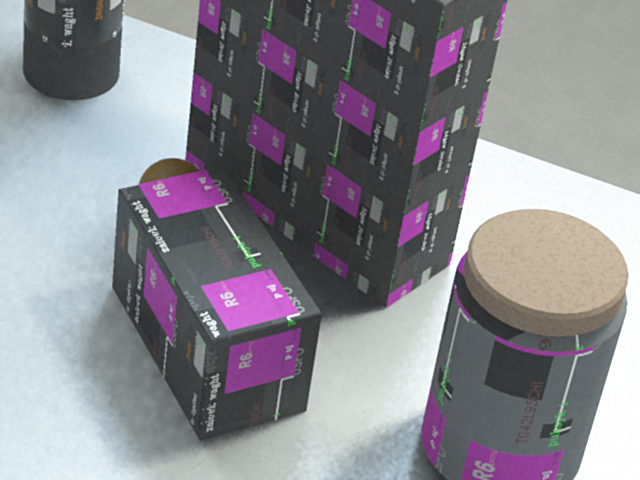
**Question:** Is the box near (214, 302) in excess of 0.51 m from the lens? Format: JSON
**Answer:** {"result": true}

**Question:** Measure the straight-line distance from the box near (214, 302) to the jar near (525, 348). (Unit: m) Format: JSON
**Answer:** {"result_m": 0.161}

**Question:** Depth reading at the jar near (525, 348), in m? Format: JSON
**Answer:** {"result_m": 0.941}

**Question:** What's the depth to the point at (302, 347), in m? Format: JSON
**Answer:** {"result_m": 1.013}

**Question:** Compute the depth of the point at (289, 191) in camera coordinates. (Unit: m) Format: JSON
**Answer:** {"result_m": 1.131}

